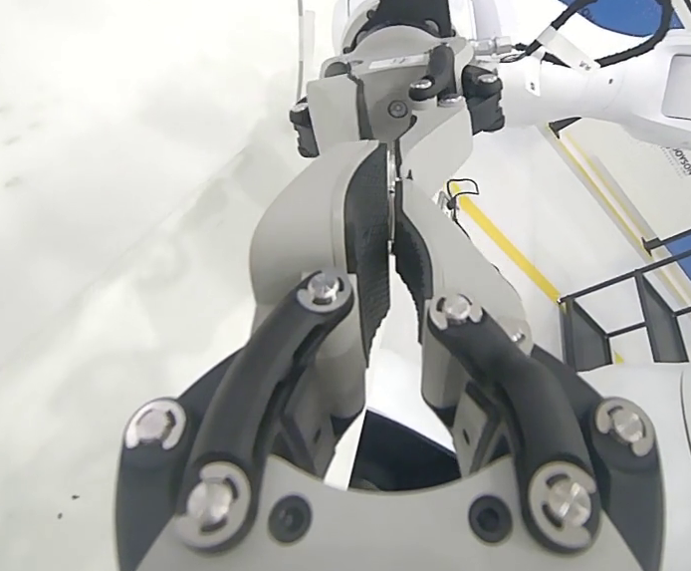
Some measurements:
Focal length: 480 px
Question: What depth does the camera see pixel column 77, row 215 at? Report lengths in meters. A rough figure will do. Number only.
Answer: 0.26

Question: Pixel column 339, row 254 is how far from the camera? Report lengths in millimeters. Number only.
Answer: 99

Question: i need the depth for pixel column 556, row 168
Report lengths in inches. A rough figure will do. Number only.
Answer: 120

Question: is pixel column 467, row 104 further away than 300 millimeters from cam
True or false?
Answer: False

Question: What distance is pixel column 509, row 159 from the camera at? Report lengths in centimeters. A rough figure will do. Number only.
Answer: 253

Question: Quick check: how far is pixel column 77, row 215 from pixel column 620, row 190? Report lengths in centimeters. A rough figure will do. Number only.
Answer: 432

